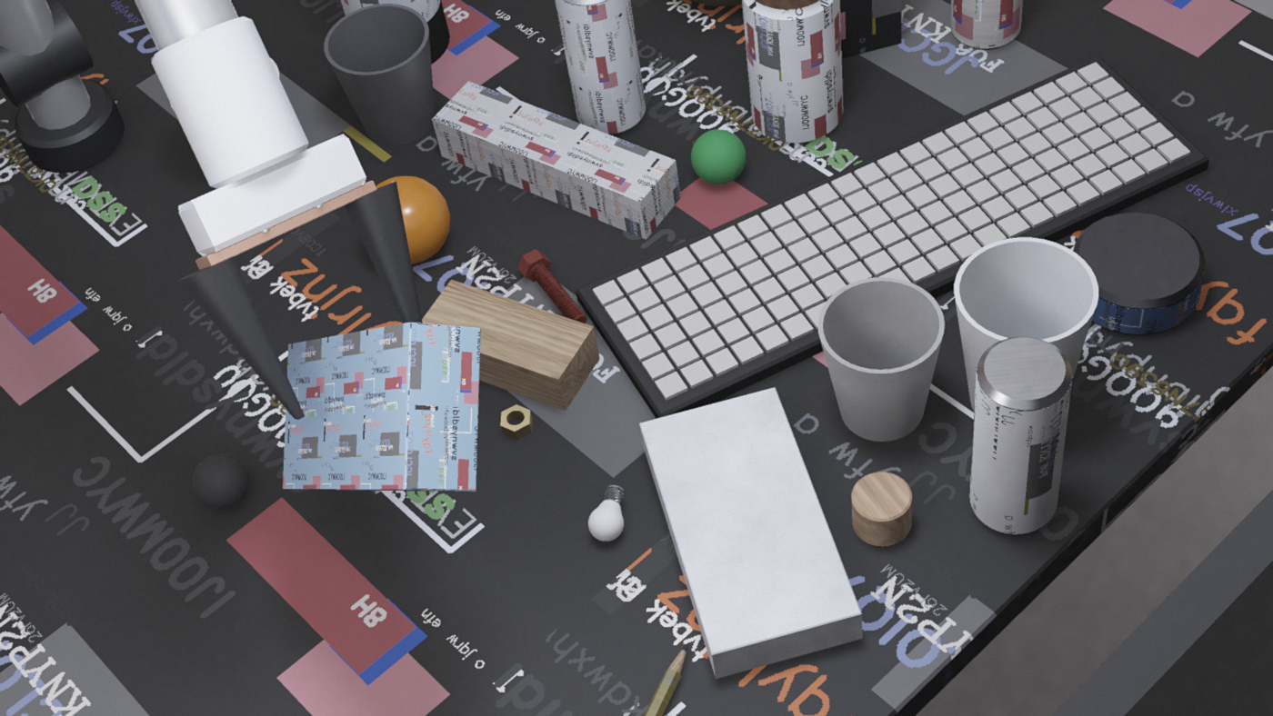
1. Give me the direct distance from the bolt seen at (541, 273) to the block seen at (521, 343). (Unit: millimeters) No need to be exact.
81mm
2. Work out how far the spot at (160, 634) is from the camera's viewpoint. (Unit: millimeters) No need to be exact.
1133mm
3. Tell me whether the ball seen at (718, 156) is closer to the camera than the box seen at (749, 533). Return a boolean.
False
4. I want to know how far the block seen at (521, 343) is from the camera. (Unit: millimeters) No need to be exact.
1205mm
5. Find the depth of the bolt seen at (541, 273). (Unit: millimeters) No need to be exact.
1269mm
